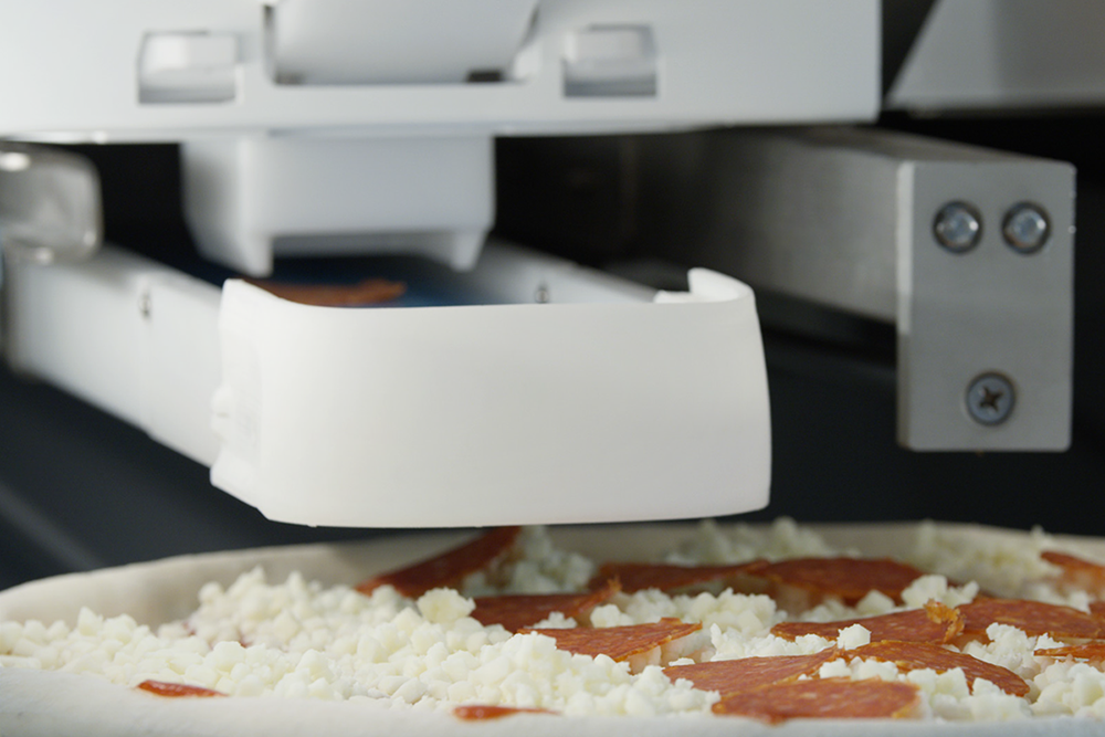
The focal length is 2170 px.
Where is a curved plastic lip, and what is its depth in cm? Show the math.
Location: (494, 411)
Edges: (216, 411), (764, 407)
Size in the image = sqrt((764 - 216)^2 + (411 - 407)^2) = 548 px
Physical size ≈ 11.2 cm
Depth = focal length * physical size / size in the image = 2170 * 11.2 / 548 = 44.4 cm
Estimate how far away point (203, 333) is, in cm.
50.4
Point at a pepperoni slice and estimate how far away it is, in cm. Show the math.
Location: (824, 701)
Edges: (714, 705), (919, 696)
Size in the image = sqrt((919 - 714)^2 + (705 - 696)^2) = 205 px
Physical size ≈ 3.7 cm
Depth = focal length * physical size / size in the image = 2170 * 3.7 / 205 = 39.2 cm
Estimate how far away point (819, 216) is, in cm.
57.3
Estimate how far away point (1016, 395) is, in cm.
52.4
